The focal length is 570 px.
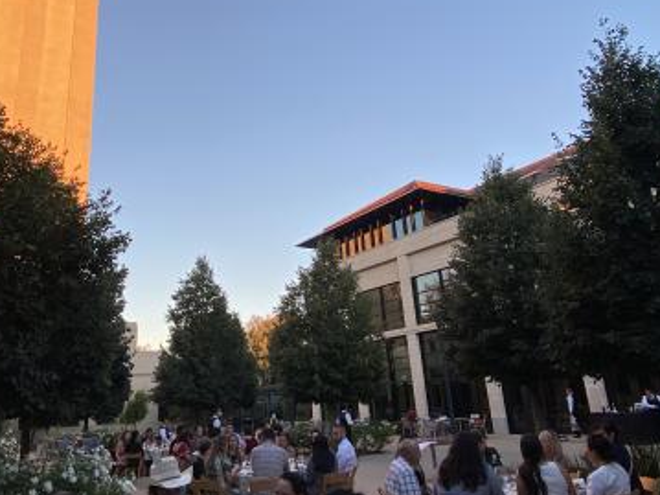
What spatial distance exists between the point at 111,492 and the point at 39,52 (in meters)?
32.1

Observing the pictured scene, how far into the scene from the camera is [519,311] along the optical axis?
16.3 m

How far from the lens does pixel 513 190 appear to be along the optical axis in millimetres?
18635

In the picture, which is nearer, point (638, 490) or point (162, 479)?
point (162, 479)

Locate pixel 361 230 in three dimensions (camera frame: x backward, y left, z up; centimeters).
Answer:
(-3913, -203, 124)

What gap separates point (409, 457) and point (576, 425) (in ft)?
64.8

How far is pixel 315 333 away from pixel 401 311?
1003 centimetres

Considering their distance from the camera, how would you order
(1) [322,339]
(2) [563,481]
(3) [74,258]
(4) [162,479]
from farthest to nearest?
1. (1) [322,339]
2. (3) [74,258]
3. (2) [563,481]
4. (4) [162,479]

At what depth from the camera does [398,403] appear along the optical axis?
34914 mm

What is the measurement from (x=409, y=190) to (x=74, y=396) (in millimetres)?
25951

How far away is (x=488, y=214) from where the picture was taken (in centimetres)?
1790

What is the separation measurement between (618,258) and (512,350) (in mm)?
6642

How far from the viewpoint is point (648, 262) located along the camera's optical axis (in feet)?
33.3

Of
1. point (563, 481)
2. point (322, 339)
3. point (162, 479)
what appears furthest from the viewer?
point (322, 339)

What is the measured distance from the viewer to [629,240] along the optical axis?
10.3 meters

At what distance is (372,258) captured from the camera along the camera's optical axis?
121 ft

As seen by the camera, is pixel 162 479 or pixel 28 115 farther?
pixel 28 115

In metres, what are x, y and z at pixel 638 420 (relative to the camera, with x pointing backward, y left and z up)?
(-19.27, -9.69, -5.38)

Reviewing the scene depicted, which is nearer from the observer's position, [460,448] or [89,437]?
[460,448]

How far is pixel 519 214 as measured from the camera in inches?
699

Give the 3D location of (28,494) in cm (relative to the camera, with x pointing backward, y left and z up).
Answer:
(-783, 418, -338)

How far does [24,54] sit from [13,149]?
27.8m

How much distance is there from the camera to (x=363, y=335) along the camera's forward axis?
1053 inches
